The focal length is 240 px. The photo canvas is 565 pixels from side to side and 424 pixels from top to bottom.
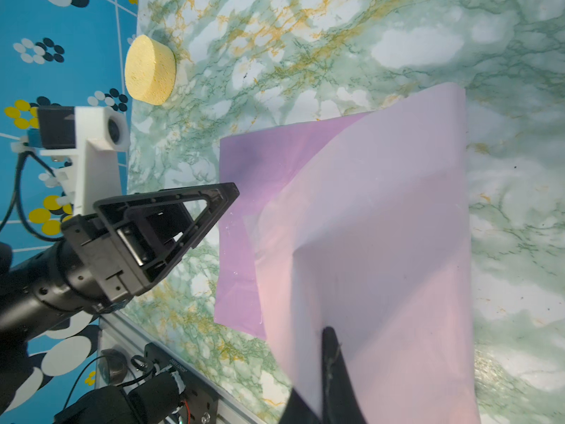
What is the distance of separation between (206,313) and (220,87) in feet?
1.122

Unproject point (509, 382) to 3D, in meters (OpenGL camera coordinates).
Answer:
(0.194, -0.138, -0.177)

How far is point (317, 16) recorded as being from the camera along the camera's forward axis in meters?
0.277

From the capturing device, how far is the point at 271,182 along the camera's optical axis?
1.072 feet

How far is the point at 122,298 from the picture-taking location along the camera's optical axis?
19.7 cm

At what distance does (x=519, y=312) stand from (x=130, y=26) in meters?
0.825

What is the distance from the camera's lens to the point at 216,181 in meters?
0.393

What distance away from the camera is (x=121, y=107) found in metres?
0.601

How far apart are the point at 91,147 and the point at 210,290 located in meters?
0.260

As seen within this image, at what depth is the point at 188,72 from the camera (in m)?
0.429

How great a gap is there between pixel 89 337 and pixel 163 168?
1.485 feet

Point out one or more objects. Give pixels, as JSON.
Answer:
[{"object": "raised paper", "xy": [382, 219]}]

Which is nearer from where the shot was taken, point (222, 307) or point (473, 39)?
point (473, 39)

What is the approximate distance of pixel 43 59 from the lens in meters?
0.504

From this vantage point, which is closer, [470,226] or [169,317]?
[470,226]

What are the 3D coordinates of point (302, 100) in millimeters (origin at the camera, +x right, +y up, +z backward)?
(27, 132, -294)

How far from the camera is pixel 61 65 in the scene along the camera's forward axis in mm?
522
